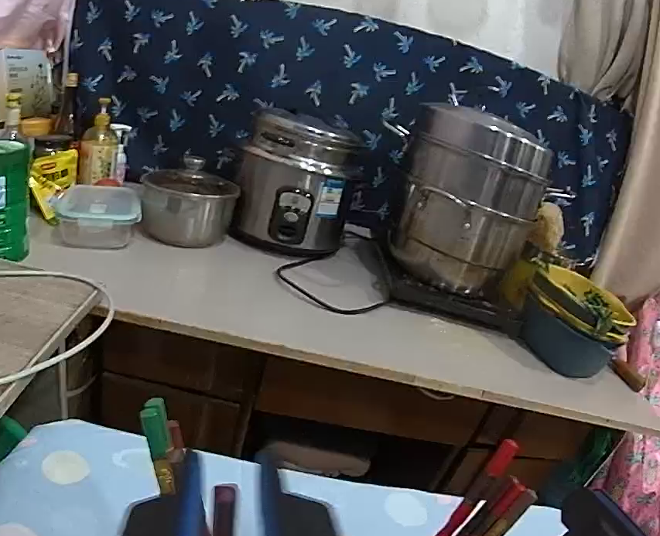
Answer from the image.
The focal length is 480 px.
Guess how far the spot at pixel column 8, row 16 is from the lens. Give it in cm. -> 72.8 cm
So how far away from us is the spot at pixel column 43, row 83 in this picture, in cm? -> 93.6 cm
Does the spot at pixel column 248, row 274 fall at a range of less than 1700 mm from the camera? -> yes
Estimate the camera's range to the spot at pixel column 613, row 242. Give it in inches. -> 42.1 in
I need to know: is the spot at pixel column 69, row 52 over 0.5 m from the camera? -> yes
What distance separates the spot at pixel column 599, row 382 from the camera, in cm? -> 83.5 cm
